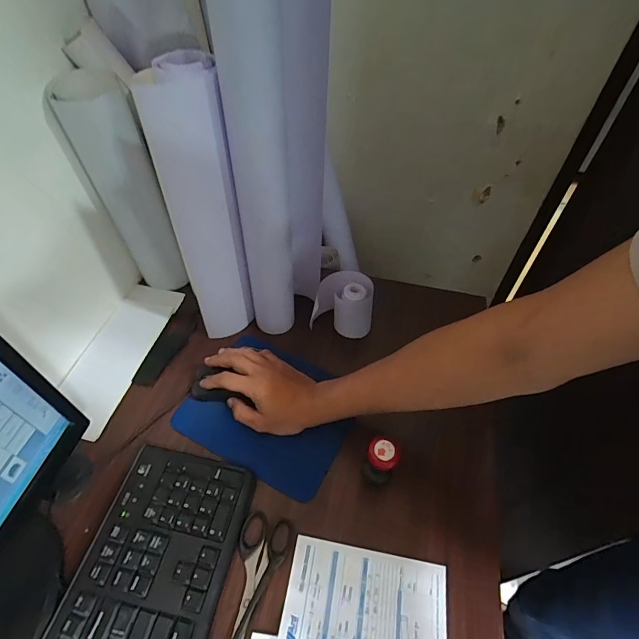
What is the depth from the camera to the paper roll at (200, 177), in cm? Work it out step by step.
Edge pixels: (169, 51), (226, 337)
True span across the view ≈ 37.2 cm
Apparent span = √((226 − 169)² + (337 − 51)²) = 292 px
Focal length ≈ 400 px
Distance from the camera = focal length × true span / apparent span = 400 × 37.2 / 292 = 51.0 cm
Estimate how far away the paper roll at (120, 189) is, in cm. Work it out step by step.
Edge pixels: (79, 69), (151, 287)
True span across the view ≈ 34.3 cm
Apparent span = √((151 − 79)² + (287 − 69)²) = 230 px
Distance from the camera = focal length × true span / apparent span = 400 × 34.3 / 230 = 59.7 cm
